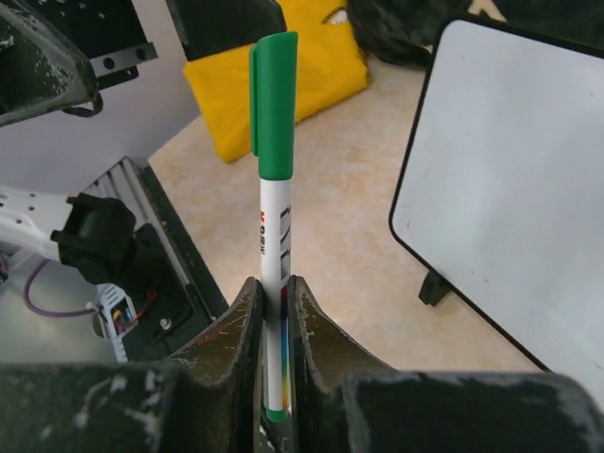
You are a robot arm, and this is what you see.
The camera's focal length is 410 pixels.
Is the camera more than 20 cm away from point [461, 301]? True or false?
true
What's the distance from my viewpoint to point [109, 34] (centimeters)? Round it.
21
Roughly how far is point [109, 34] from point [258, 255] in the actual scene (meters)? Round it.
0.33
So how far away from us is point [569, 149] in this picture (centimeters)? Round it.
25
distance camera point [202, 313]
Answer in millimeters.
493
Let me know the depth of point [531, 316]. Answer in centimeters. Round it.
30
